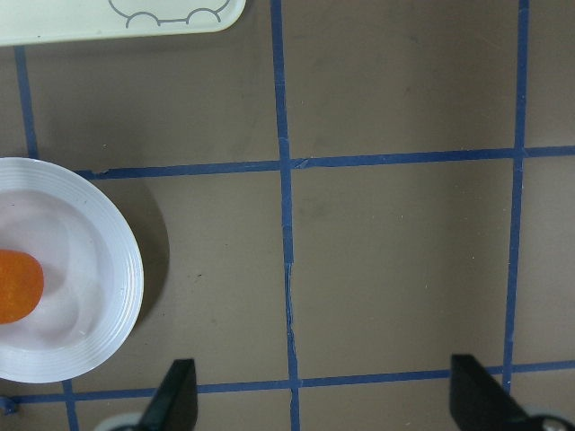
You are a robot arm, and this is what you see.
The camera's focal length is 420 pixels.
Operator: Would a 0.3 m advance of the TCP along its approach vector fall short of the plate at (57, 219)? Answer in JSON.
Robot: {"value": false}
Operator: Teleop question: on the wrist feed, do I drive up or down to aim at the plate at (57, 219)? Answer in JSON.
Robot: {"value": "up"}
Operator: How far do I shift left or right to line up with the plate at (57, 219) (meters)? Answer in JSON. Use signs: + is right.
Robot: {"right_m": -0.241}
